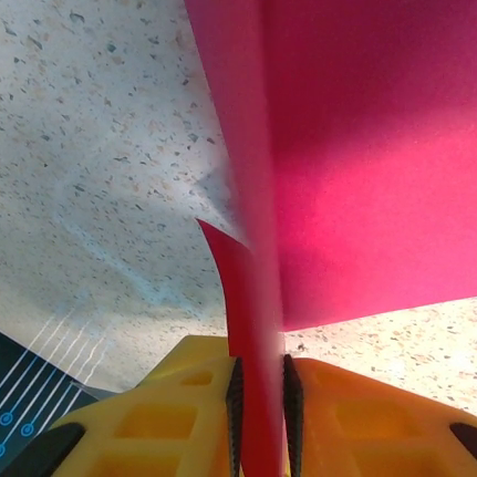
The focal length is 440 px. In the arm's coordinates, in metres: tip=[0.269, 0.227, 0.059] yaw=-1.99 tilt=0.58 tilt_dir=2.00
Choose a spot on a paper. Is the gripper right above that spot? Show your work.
Paper: at (433, 134)
Going straight down, the gripper lands at: (334, 210)
Gap right in the image ≈ 0.018 m
Gap up in the image ≈ 0.032 m
Image right, in the arm's axes = (cos(yaw), sin(yaw)) = (cos(-1.99), sin(-1.99)) = (-0.407, -0.913)
Image up, in the arm's axes = (-sin(yaw), cos(yaw)) = (0.913, -0.407)
Move = gap right · image right + gap up · image up = 0.018 · (-0.407, -0.913) + 0.032 · (0.913, -0.407) = (0.022, -0.029) m
New position = tip + move = (0.269, 0.227) + (0.022, -0.029) = (0.291, 0.198) m
Distance to move = √(0.022² + (-0.029)²) = 0.036 m
Lined up (within 0.02 m)? 0.036 ≥ 0.02, so no
